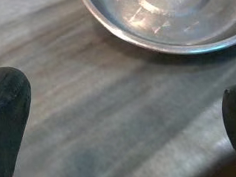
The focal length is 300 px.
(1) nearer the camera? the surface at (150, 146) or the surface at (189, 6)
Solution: The surface at (150, 146)
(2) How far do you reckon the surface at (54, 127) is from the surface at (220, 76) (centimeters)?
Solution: 10.6 centimetres
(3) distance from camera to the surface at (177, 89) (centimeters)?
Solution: 18.6 centimetres
